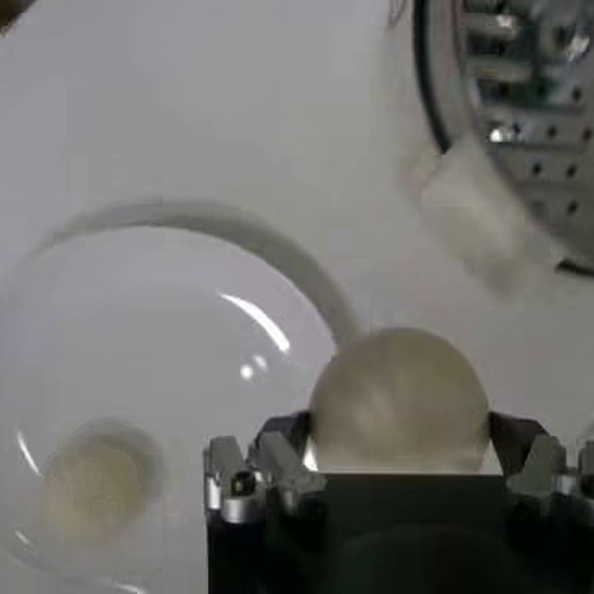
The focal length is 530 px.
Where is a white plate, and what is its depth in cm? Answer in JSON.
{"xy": [149, 333], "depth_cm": 44.4}
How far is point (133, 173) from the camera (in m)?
0.42
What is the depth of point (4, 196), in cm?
40.8
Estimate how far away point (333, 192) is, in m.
0.46
